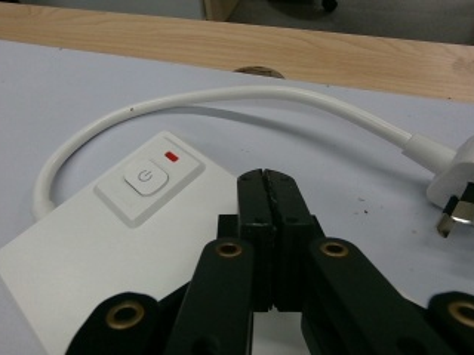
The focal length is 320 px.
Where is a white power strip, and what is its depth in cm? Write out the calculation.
Position in the image: (119, 241)
Edge pixels: (25, 314), (224, 170)
Span in the image = sqrt((224 - 25)^2 + (314 - 170)^2) = 246 px
True span ≈ 8.4 cm
Depth = focal length * true span / span in the image = 320 * 8.4 / 246 = 10.9 cm
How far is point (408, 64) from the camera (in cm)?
23.8
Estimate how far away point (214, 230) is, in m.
0.107
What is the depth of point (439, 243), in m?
0.132
